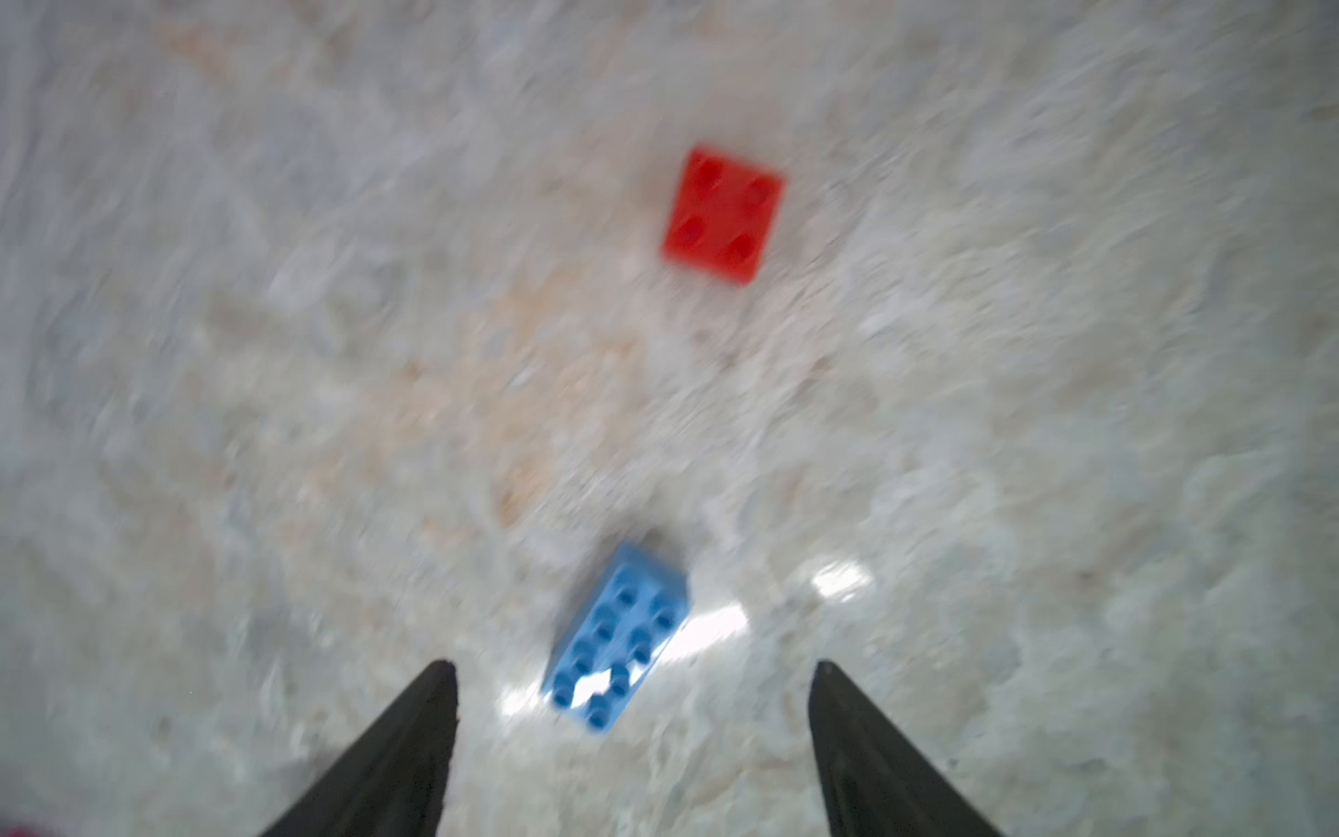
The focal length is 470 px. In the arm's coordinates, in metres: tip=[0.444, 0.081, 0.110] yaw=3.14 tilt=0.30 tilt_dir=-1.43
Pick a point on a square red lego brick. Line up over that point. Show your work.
Square red lego brick: pixel (727, 201)
Going straight down, the gripper lands at: (655, 511)
Offset right in the image: about 0.023 m
Offset up in the image: about 0.105 m
Image right, in the arm's axes = (cos(yaw), sin(yaw)) = (cos(3.14), sin(3.14)) = (-1.000, 0.002)
Image up, in the arm's axes = (-sin(yaw), cos(yaw)) = (-0.002, -1.000)
Move = offset right * image right + offset up * image up = 0.023 * (-1.000, 0.002) + 0.105 * (-0.002, -1.000) = (-0.023, -0.105) m
New position = tip + move = (0.444, 0.081) + (-0.023, -0.105) = (0.421, -0.024) m
Length of the move = sqrt((-0.023)^2 + (-0.105)^2) = 0.107 m
Already lined up (within 0.02 m)? 0.107 >= 0.02, so no
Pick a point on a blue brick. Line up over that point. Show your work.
Blue brick: pixel (634, 612)
Going straight down, the gripper lands at: (655, 511)
Offset right in the image: about -0.007 m
Offset up in the image: about -0.030 m
Image right, in the arm's axes = (cos(yaw), sin(yaw)) = (cos(3.14), sin(3.14)) = (-1.000, 0.002)
Image up, in the arm's axes = (-sin(yaw), cos(yaw)) = (-0.002, -1.000)
Move = offset right * image right + offset up * image up = -0.007 * (-1.000, 0.002) + (-0.030) * (-0.002, -1.000) = (0.007, 0.030) m
New position = tip + move = (0.444, 0.081) + (0.007, 0.030) = (0.451, 0.111) m
Length of the move = sqrt(0.007^2 + 0.030^2) = 0.031 m
Already lined up (within 0.02 m)? 0.031 >= 0.02, so no
